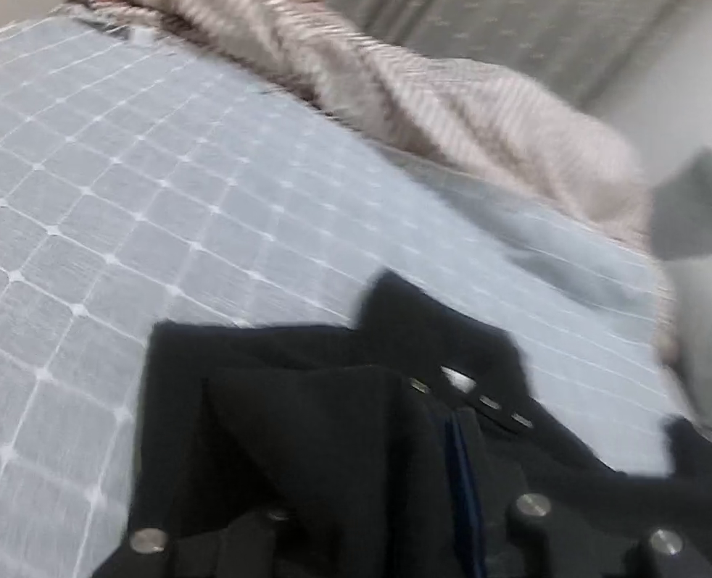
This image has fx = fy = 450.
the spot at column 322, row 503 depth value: 9 cm.
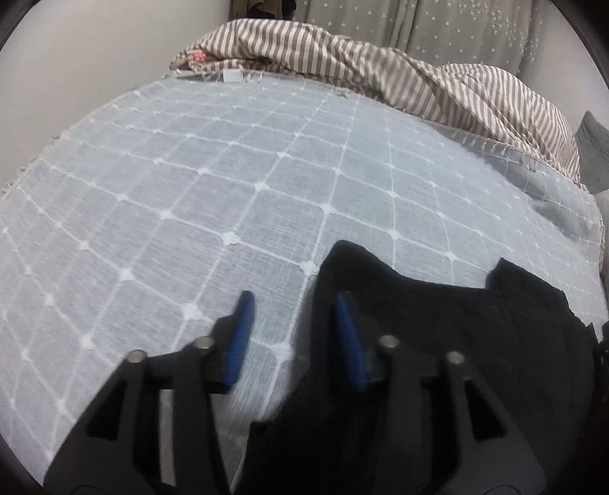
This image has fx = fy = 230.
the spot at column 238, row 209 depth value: 22 cm.
